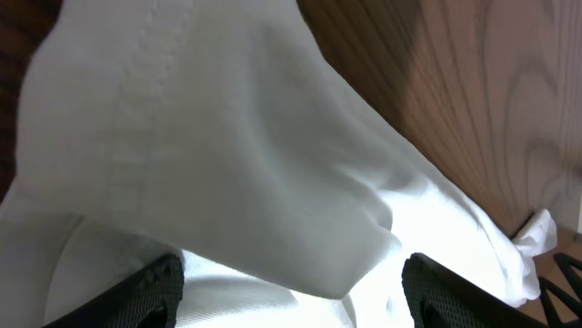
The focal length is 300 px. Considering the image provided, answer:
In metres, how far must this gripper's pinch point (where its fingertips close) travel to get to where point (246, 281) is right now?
0.031

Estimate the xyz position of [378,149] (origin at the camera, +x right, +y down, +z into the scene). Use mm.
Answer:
(37, -6, 126)

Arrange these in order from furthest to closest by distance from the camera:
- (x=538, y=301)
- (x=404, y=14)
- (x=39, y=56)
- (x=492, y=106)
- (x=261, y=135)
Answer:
(x=538, y=301) → (x=492, y=106) → (x=404, y=14) → (x=261, y=135) → (x=39, y=56)

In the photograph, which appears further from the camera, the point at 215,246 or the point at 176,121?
the point at 215,246

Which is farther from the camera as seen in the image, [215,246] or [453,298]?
[215,246]

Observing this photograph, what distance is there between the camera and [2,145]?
64 millimetres

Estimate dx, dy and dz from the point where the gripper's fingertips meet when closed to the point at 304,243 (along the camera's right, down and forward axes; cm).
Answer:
(0.5, -0.2, 2.2)

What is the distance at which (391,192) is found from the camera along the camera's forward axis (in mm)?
148

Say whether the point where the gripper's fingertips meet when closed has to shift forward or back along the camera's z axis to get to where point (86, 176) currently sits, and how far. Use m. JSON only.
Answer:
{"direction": "back", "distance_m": 0.025}

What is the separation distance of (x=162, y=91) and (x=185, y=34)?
1.5 centimetres

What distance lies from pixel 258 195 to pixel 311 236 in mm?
35

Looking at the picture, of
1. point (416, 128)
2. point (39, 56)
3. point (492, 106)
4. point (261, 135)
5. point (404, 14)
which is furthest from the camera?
point (492, 106)

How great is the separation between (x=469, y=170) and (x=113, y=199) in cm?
21.6

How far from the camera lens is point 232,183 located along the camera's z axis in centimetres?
9.0

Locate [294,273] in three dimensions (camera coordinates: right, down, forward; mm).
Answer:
(0, 44, 120)

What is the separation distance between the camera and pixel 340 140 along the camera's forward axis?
0.112 meters

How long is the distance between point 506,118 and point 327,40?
0.180m

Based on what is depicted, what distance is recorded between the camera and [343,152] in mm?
116

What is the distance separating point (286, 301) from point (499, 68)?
6.99 inches

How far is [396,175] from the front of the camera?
142mm

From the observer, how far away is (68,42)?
61 millimetres

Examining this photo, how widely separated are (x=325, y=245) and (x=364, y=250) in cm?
3.0

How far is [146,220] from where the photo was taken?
0.267ft

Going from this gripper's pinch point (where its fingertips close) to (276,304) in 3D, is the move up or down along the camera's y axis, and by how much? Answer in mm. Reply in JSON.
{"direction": "down", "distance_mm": 30}

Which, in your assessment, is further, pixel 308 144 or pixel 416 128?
pixel 416 128

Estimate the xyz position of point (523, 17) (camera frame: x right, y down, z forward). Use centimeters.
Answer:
(13.1, -8.3, 16.6)

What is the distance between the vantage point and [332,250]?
0.431 ft
